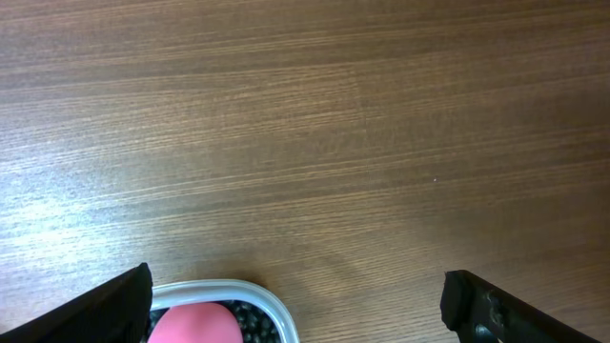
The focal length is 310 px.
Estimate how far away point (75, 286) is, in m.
0.264
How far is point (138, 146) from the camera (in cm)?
27.4
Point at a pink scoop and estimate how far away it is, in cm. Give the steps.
Location: (197, 323)
Edges: (158, 322), (236, 322)
Size in pixels = 236 - 158 = 78 px
Actual size ~ 5.2 cm
Depth = focal length * actual size / size in pixels = 310 * 5.2 / 78 = 20.7 cm
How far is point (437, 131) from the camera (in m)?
0.281
